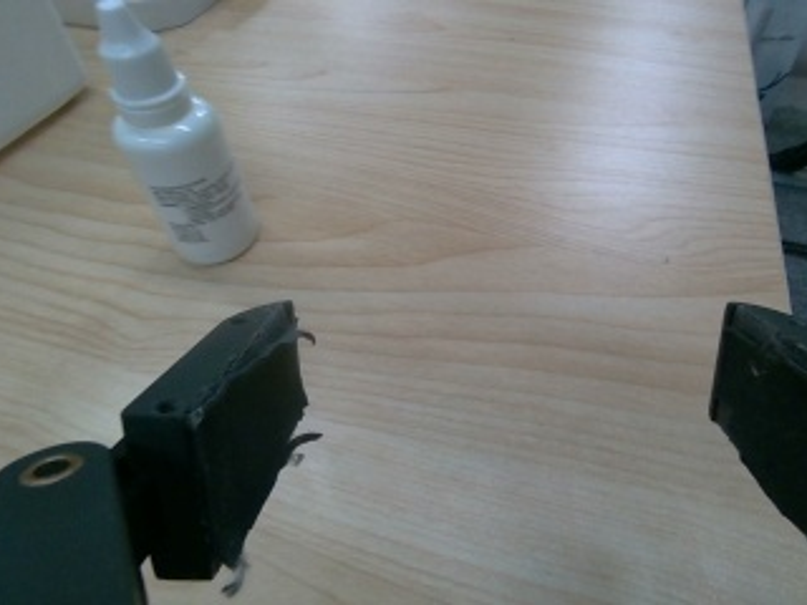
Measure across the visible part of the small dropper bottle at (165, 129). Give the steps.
Physical span ≈ 2.7 cm
Edge pixels: (124, 153), (208, 106)
Span in the image = √((208 - 124)² + (153 - 106)²) = 96 px
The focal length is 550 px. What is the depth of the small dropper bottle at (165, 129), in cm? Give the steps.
Distance from the camera = focal length × physical span / span in the image = 550 × 2.7 / 96 = 15.5 cm
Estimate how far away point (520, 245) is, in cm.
20.1
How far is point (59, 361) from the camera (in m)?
0.168
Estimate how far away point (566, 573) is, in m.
0.131
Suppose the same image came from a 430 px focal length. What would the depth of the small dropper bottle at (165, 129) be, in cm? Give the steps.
Distance from the camera = focal length × physical span / span in the image = 430 × 2.7 / 96 = 12.1 cm
